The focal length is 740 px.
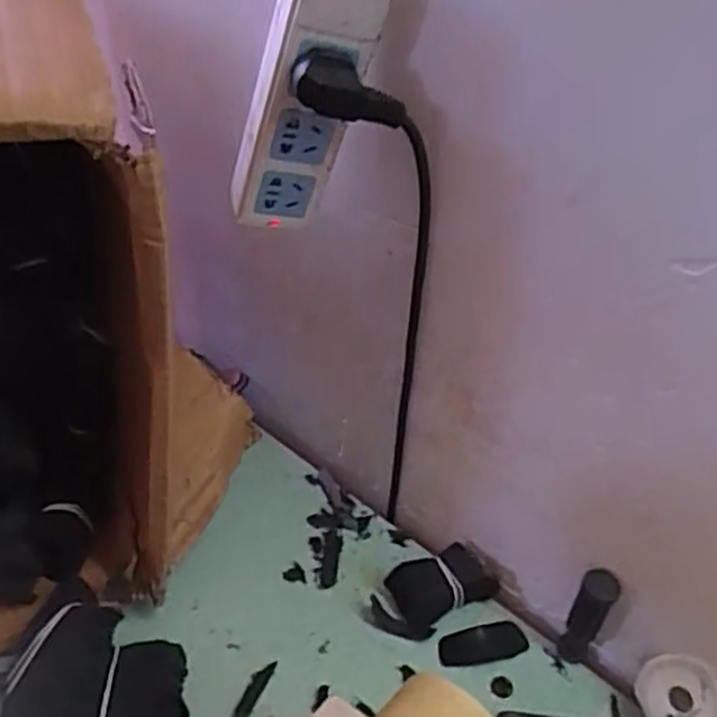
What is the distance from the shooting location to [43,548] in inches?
19.75

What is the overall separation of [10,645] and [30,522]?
0.079 m

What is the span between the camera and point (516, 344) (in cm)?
46.3

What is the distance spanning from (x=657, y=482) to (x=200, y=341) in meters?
0.422

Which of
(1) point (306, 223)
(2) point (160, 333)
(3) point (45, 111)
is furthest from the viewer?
(1) point (306, 223)

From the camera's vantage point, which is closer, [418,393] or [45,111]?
[45,111]

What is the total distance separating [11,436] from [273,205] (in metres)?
0.249

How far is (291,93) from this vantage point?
1.329ft

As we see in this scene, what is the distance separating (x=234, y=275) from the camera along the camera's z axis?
0.621 metres

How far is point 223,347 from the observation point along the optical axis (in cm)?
68.4

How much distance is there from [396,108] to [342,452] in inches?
12.43

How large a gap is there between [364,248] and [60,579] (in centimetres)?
30.6

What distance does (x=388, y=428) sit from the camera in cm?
58.4

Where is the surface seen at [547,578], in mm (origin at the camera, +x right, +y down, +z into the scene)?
(136, 157, 534)

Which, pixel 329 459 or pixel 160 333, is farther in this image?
pixel 329 459

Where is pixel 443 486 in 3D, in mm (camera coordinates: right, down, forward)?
(65, 97, 569)

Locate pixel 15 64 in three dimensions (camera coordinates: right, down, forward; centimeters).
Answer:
(-14.1, -12.1, 30.7)

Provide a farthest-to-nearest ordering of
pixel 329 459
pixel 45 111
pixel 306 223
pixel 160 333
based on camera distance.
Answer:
1. pixel 329 459
2. pixel 306 223
3. pixel 160 333
4. pixel 45 111

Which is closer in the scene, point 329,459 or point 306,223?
point 306,223

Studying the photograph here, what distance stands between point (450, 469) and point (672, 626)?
0.178m

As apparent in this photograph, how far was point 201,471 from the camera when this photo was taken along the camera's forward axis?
0.538m

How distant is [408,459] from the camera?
58.1cm

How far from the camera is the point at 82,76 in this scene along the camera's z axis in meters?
0.310
